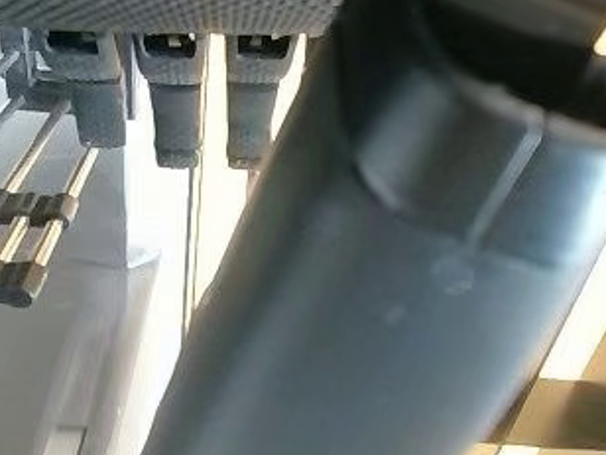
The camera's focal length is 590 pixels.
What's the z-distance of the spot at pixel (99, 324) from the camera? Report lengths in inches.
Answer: 18.7 inches
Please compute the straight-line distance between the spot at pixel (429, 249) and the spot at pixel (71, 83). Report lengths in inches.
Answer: 4.3 inches
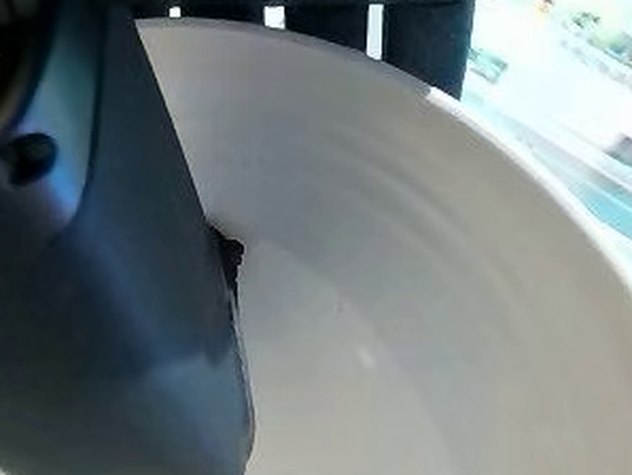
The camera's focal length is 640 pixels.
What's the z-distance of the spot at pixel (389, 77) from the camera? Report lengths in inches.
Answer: 3.9 inches
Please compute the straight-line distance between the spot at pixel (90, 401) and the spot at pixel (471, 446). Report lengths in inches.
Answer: 3.2 inches
